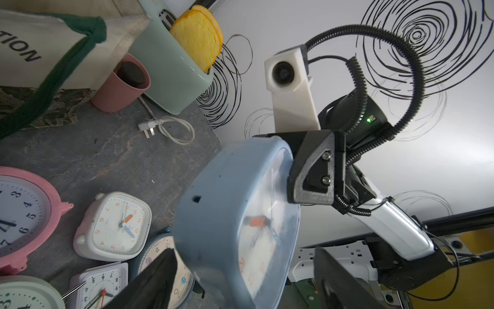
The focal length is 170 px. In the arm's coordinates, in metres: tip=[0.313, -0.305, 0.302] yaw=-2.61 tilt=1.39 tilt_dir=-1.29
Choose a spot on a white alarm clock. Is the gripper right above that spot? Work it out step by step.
White alarm clock: at (112, 232)
Where the gripper would land: (61, 303)
Gap right in the picture ≈ 0.010 m
Gap up in the picture ≈ 0.080 m
Picture right, in the arm's axes = (cos(yaw), sin(yaw)) = (cos(-2.61), sin(-2.61)) = (-0.862, -0.507)
Picture up, in the arm's axes = (-sin(yaw), cos(yaw)) = (0.507, -0.862)
Move = gap right × picture right + gap up × picture up = 0.010 × (-0.862, -0.507) + 0.080 × (0.507, -0.862) = (0.032, -0.074) m
New position = tip + move = (0.313, -0.305) + (0.032, -0.074) = (0.345, -0.379) m
Length of the move = √(0.032² + (-0.074)²) = 0.081 m
Lined up (within 0.02 m)? 0.081 ≥ 0.02, so no
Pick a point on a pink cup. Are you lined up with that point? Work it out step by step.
Pink cup: at (115, 94)
Where the gripper would land: (61, 303)
Gap right in the picture ≈ -0.104 m (measured in the arm's xy plane; from this camera angle, the point appears right of the landing spot)
Gap up in the picture ≈ 0.270 m
Picture right, in the arm's axes = (cos(yaw), sin(yaw)) = (cos(-2.61), sin(-2.61)) = (-0.862, -0.507)
Picture up, in the arm's axes = (-sin(yaw), cos(yaw)) = (0.507, -0.862)
Move = gap right × picture right + gap up × picture up = -0.104 × (-0.862, -0.507) + 0.270 × (0.507, -0.862) = (0.227, -0.180) m
New position = tip + move = (0.313, -0.305) + (0.227, -0.180) = (0.540, -0.485) m
Length of the move = √(0.227² + (-0.180)²) = 0.290 m
Lined up (within 0.02 m)? 0.290 ≥ 0.02, so no
